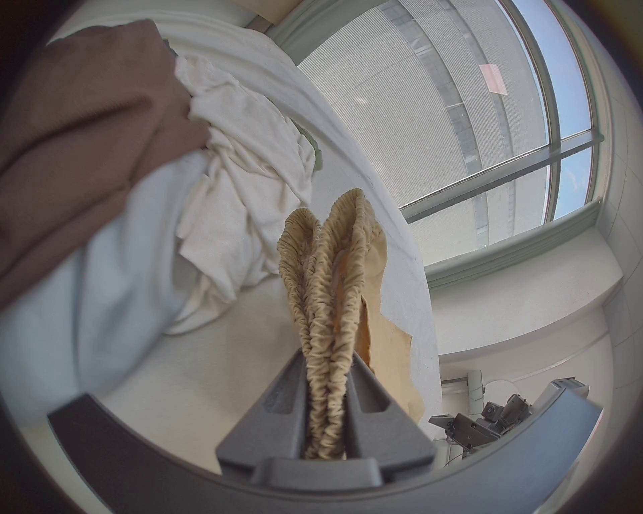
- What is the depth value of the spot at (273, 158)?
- About 15.9 centimeters.
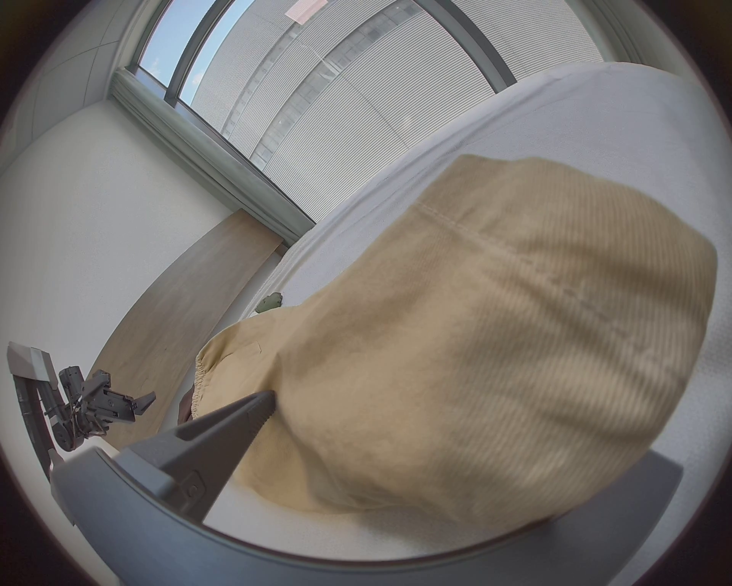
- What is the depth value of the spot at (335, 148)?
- About 96.7 centimeters.
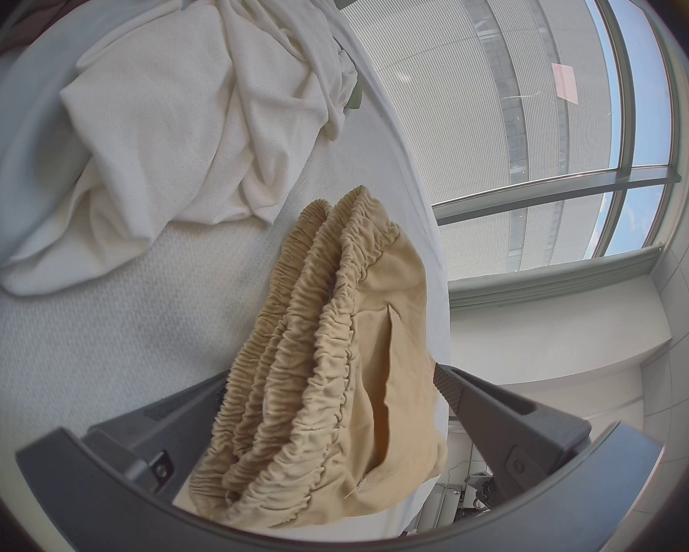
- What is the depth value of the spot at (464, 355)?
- About 168.9 centimeters.
